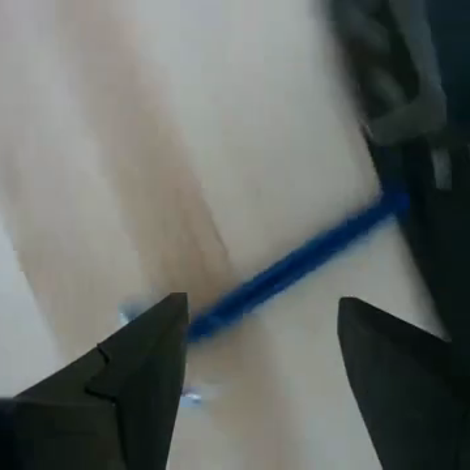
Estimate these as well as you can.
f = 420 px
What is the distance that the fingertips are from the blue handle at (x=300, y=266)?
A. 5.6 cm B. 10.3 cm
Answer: A. 5.6 cm
